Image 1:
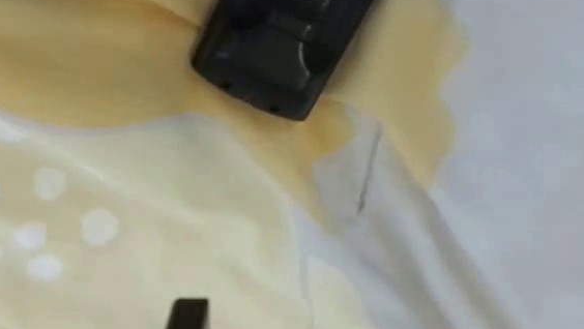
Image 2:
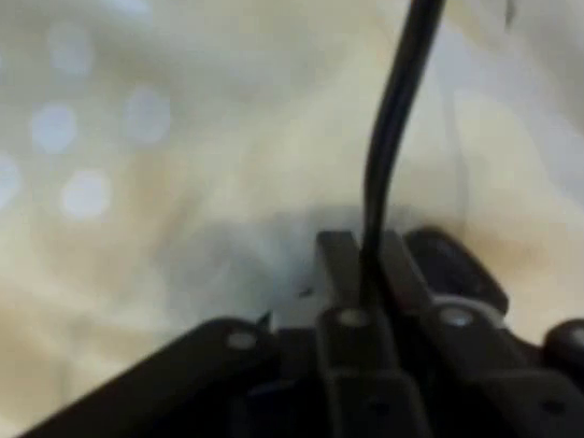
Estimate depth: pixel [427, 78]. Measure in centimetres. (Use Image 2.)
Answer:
23.5 cm.
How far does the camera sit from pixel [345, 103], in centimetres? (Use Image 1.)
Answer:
Pixel [345, 103] sits about 29.7 cm away.
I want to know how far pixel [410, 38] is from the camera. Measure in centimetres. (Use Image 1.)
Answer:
The depth is 28.6 cm.
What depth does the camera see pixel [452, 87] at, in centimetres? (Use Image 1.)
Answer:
Approximately 29.6 cm.
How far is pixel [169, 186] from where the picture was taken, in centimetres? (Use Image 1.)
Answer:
About 30.6 cm.
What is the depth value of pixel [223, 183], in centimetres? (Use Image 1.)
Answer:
31.0 cm or so.
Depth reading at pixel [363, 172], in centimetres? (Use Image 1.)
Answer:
31.6 cm or so.
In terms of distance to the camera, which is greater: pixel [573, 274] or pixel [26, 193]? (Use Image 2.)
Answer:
The more distant is pixel [573, 274].
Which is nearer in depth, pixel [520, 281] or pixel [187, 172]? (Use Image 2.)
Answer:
Should be pixel [187, 172].
